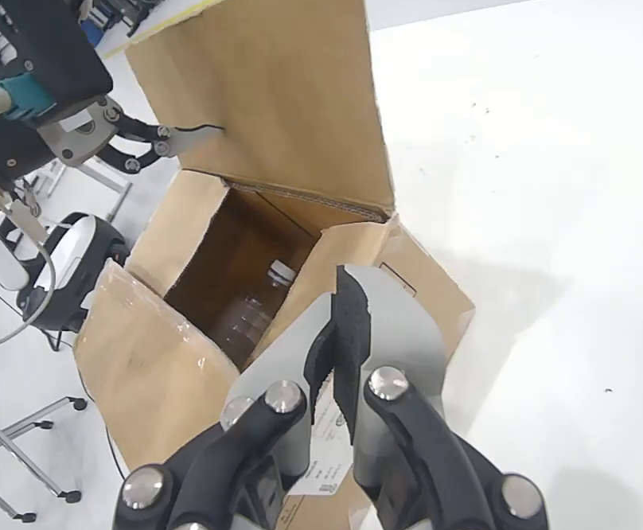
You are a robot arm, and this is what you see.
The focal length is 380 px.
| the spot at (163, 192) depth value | 238.1 centimeters. |
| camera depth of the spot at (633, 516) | 20.8 centimeters. |
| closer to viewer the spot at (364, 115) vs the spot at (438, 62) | The spot at (364, 115). |
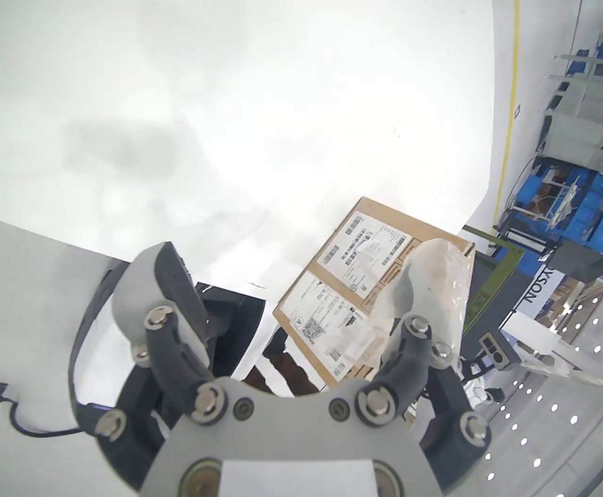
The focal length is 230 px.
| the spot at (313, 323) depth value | 32.1 centimeters. |
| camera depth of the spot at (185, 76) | 15.9 centimeters. |
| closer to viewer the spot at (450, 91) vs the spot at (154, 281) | The spot at (154, 281). |
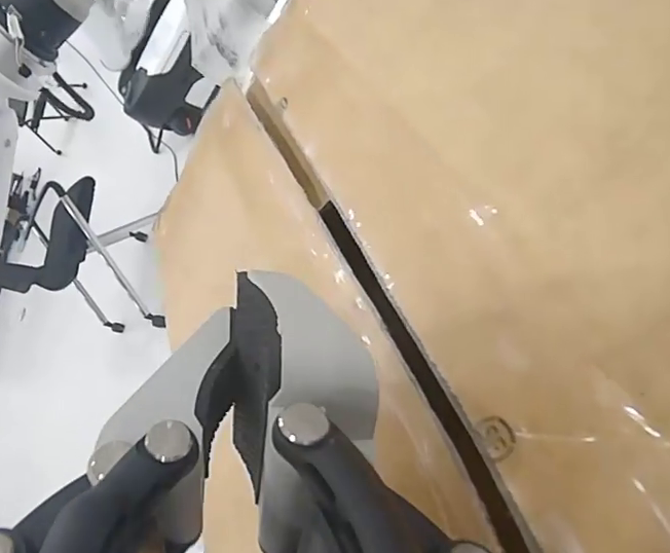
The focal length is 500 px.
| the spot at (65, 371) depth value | 263.9 centimeters. |
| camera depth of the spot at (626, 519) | 8.9 centimeters. |
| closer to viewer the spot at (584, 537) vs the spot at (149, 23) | The spot at (584, 537). |
